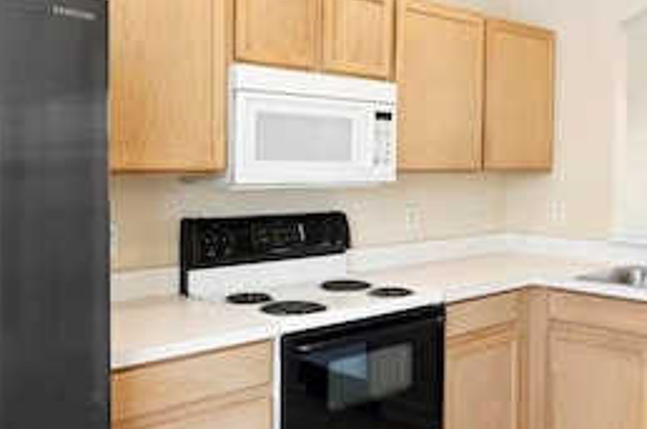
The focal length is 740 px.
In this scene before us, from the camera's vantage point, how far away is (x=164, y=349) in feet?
7.21

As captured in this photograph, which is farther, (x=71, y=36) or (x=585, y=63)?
(x=585, y=63)

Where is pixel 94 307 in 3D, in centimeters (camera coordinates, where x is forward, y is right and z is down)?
(189, -54, 22)

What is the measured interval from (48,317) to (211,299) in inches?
42.2

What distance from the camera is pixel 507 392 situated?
330 centimetres

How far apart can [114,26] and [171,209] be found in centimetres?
77

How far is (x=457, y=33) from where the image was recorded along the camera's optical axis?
3.41m

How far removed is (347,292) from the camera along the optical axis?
2984 mm

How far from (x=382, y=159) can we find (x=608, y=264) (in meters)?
1.44

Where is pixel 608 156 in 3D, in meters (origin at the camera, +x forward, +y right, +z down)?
(3.67, 1.49, -0.30)

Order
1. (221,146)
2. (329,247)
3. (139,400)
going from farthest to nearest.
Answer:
(329,247) → (221,146) → (139,400)

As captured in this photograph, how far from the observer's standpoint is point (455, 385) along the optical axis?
121 inches

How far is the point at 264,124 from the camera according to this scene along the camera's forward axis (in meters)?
2.71

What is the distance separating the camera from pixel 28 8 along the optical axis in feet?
5.68

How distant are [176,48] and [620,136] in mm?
2336

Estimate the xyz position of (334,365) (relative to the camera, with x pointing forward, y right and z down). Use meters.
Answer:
(2.56, 0.05, 0.51)

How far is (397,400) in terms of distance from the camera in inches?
110

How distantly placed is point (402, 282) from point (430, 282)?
0.39 feet

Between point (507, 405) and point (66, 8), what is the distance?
8.11ft

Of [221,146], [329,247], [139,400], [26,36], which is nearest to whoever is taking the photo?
[26,36]

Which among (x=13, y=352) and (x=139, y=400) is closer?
(x=13, y=352)

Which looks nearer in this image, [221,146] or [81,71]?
[81,71]

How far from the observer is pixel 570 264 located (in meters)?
3.71
